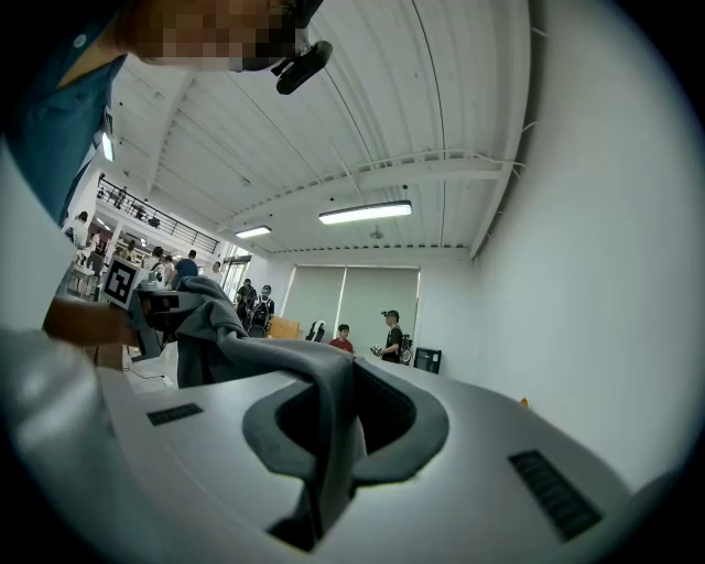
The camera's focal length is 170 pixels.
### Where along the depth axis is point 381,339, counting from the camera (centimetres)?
~315.2 centimetres

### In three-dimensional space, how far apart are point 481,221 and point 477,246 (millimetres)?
~485 millimetres

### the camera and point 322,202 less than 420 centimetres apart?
Yes

